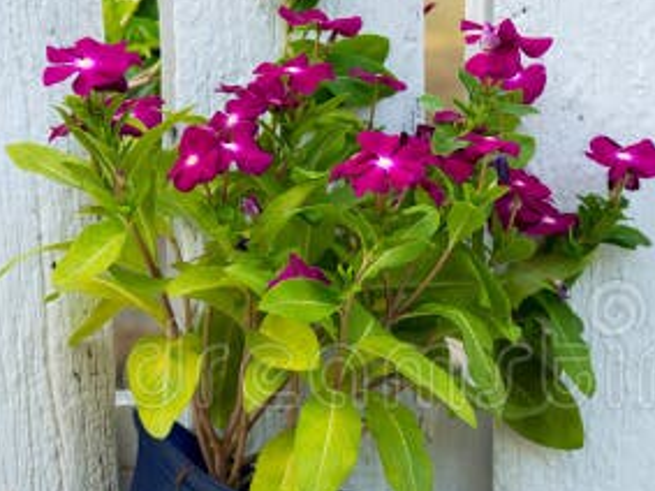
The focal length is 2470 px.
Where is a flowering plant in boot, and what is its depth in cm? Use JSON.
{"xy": [325, 235], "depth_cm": 127.6}
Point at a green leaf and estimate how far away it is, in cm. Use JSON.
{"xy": [403, 457], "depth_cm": 127.6}
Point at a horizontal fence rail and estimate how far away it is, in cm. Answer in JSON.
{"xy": [473, 450], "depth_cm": 146.3}
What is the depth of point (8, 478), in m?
1.381
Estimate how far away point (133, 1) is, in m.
1.435
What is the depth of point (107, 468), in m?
1.404
